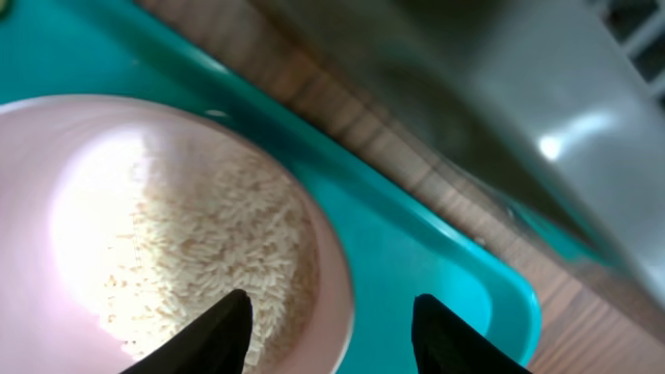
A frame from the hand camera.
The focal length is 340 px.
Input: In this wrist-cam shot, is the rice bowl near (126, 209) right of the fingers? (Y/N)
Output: N
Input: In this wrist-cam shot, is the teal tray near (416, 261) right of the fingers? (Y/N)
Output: Y
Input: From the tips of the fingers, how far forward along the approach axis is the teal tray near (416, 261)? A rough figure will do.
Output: 5 cm
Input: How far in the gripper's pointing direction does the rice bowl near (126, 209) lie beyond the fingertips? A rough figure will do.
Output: 3 cm
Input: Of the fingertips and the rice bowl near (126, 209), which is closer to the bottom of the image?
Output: the fingertips
